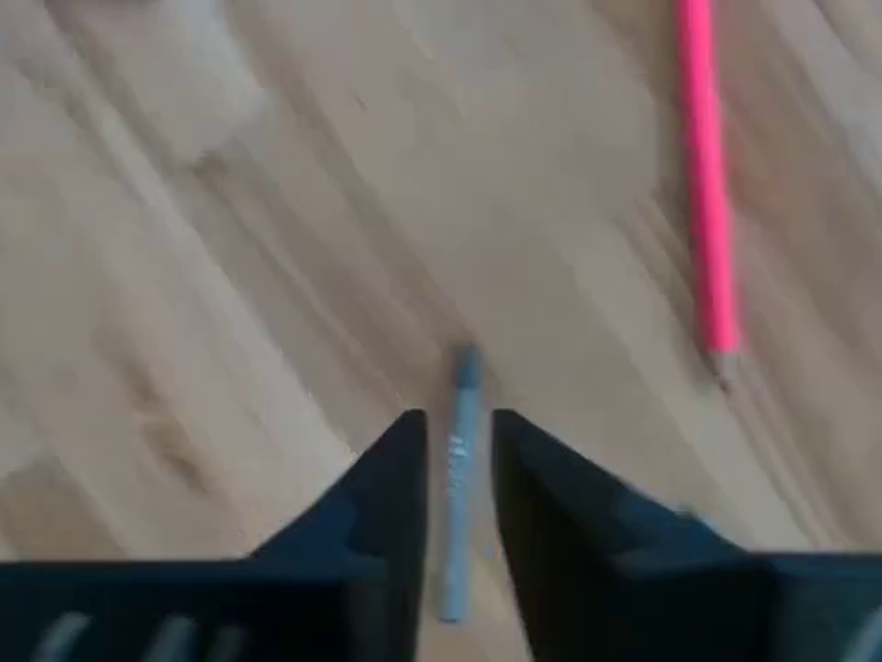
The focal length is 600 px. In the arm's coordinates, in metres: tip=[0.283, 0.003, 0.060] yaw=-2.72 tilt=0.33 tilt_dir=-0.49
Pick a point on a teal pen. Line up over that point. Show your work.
Teal pen: at (467, 379)
Spot straight below the gripper: (493, 372)
Gap right in the image ≈ -0.008 m
Gap up in the image ≈ -0.002 m
Image right, in the arm's axes = (cos(yaw), sin(yaw)) = (cos(-2.72), sin(-2.72)) = (-0.912, -0.409)
Image up, in the arm's axes = (-sin(yaw), cos(yaw)) = (0.409, -0.912)
Move = gap right × image right + gap up × image up = -0.008 × (-0.912, -0.409) + (-0.002) × (0.409, -0.912) = (0.006, 0.005) m
Goal = tip + move = (0.283, 0.003) + (0.006, 0.005) = (0.289, 0.008) m
Distance to move = √(0.006² + 0.005²) = 0.008 m
Lined up to begin with (within 0.02 m)? 0.008 < 0.02, so yes
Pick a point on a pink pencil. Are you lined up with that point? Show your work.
Pink pencil: at (697, 39)
Spot straight below the gripper: (493, 372)
Gap right in the image ≈ 0.051 m
Gap up in the image ≈ 0.090 m
Image right, in the arm's axes = (cos(yaw), sin(yaw)) = (cos(-2.72), sin(-2.72)) = (-0.912, -0.409)
Image up, in the arm's axes = (-sin(yaw), cos(yaw)) = (0.409, -0.912)
Move = gap right × image right + gap up × image up = 0.051 × (-0.912, -0.409) + 0.090 × (0.409, -0.912) = (-0.010, -0.103) m
Goal = tip + move = (0.283, 0.003) + (-0.010, -0.103) = (0.273, -0.100) m
Distance to move = √((-0.010)² + (-0.103)²) = 0.103 m
Lined up (within 0.02 m)? 0.103 ≥ 0.02, so no
